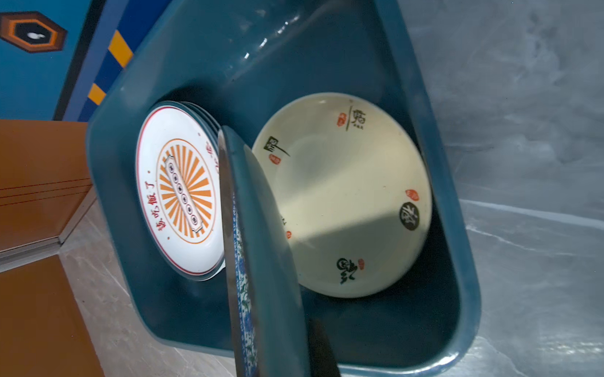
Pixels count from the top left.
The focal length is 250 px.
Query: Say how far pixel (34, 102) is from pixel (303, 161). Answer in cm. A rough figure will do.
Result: 33 centimetres.
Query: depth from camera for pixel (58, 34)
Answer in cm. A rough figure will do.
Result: 22 centimetres.
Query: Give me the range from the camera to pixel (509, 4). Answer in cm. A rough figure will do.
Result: 14 centimetres.
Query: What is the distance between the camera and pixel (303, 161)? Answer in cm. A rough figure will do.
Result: 21 centimetres.
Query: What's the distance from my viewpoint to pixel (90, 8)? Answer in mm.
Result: 217 millimetres.
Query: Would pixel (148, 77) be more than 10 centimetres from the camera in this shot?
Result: Yes.
